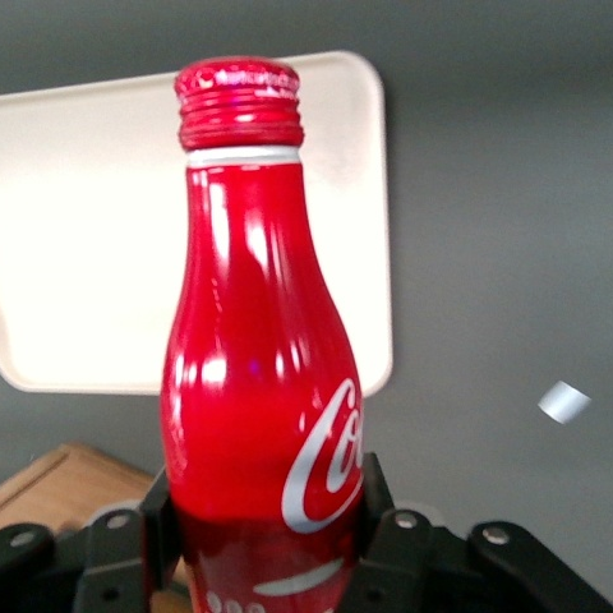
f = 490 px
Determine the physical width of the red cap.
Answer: 0.7 inches
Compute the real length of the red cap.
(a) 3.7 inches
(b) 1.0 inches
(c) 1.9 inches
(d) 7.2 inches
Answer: b
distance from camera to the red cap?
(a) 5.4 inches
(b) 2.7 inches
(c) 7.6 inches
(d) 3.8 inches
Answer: d
